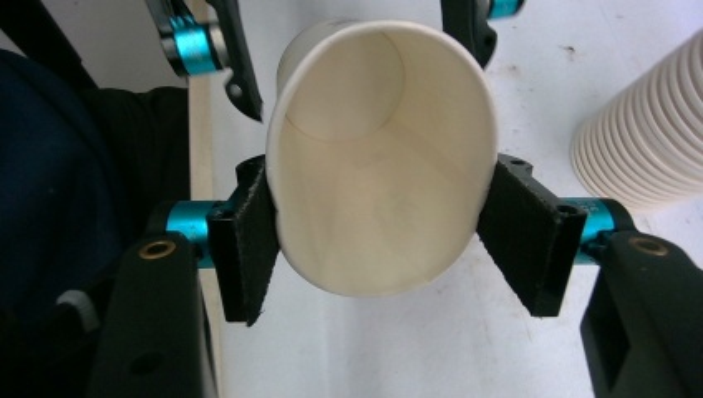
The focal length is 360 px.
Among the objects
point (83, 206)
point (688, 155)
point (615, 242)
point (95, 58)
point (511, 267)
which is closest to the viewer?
point (615, 242)

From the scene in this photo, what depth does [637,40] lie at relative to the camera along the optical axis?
0.272 meters

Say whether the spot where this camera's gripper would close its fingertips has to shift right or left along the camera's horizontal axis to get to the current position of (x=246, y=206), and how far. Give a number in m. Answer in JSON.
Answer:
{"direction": "left", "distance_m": 0.031}

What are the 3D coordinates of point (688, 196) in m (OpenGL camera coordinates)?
(0.183, 0.001, -0.194)

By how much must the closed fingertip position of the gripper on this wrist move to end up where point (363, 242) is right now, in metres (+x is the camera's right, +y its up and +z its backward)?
(-0.005, -0.008, -0.003)

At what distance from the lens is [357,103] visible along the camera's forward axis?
0.147 m

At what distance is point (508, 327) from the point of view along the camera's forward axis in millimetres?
198

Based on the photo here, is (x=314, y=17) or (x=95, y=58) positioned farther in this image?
(x=95, y=58)

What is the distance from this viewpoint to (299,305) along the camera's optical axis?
0.195m

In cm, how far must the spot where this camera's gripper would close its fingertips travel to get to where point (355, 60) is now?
5.9

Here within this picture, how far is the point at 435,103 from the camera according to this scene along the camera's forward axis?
0.112m

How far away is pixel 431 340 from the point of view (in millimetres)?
193

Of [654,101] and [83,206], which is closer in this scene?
[654,101]

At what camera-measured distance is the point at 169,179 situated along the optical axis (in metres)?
0.312

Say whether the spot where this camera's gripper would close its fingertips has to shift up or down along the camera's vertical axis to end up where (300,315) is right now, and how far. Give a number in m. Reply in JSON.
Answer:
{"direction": "down", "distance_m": 0.057}

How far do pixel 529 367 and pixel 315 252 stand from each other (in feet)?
0.520

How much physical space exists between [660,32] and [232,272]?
0.361 meters

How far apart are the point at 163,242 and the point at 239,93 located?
0.066 metres

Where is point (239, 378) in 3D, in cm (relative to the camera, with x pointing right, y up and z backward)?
(-5.7, -9.2, -18.2)

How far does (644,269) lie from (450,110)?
6.0 centimetres

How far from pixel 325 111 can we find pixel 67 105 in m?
0.260

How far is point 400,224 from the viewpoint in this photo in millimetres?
122

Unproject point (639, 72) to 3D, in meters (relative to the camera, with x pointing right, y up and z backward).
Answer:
(0.211, 0.093, -0.262)

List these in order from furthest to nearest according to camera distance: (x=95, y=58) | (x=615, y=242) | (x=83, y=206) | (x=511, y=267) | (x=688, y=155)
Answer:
(x=95, y=58), (x=83, y=206), (x=688, y=155), (x=511, y=267), (x=615, y=242)

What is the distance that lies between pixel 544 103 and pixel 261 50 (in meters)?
0.199

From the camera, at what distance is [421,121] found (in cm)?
12.7
